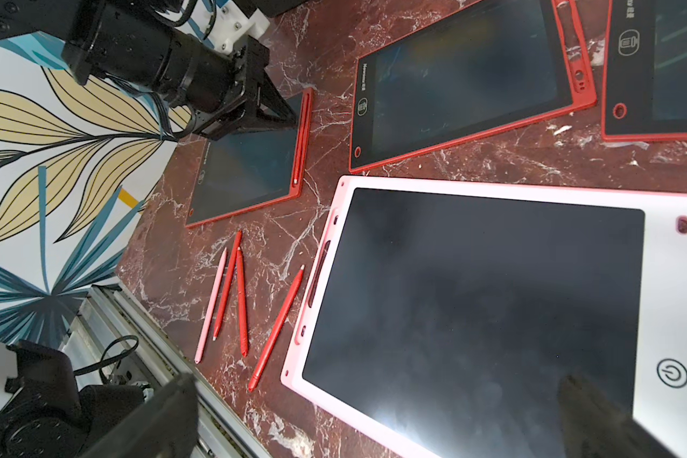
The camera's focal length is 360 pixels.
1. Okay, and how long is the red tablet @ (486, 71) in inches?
Roughly 8.8 inches at its longest.
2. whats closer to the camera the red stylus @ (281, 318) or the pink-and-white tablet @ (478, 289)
The closer one is the pink-and-white tablet.
